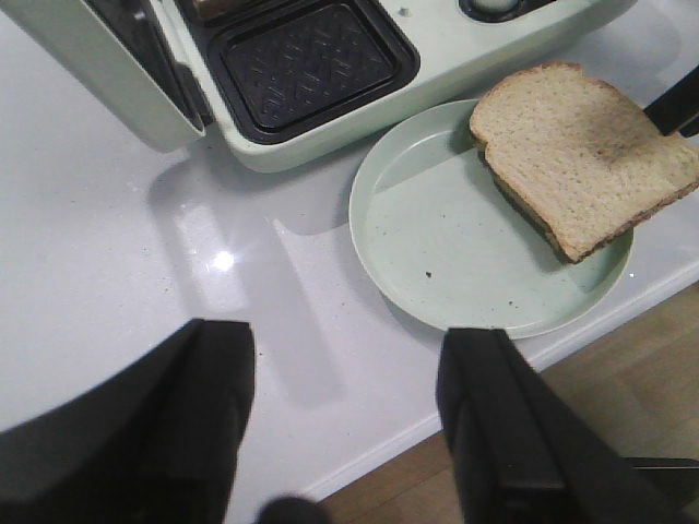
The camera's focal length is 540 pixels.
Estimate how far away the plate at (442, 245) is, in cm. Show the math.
Actual size: about 18.0 cm
Opposite edges: (373, 149), (574, 319)
Apparent size = sqrt((574 - 373)^2 + (319 - 149)^2) = 263 px
Depth = focal length * actual size / apparent size = 540 * 18.0 / 263 = 37.0 cm
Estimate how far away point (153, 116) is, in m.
0.29
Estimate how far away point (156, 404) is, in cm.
8.6
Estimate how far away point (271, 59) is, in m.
0.40
